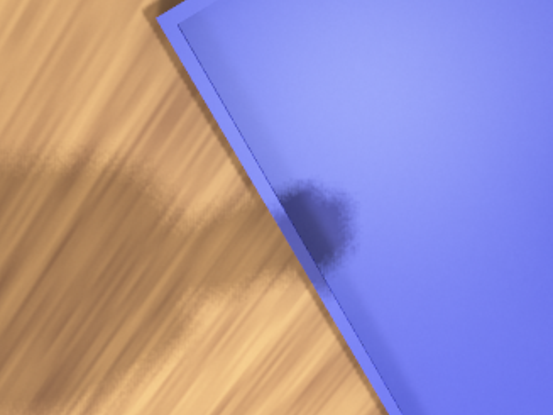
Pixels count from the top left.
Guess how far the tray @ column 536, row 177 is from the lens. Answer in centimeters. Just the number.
18.6
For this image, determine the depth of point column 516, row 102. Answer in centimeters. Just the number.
17.9
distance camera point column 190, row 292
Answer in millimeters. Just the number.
186
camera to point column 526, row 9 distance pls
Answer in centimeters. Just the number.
17.2
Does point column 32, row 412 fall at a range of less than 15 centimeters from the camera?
no
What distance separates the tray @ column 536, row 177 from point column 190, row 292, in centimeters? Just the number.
10.5
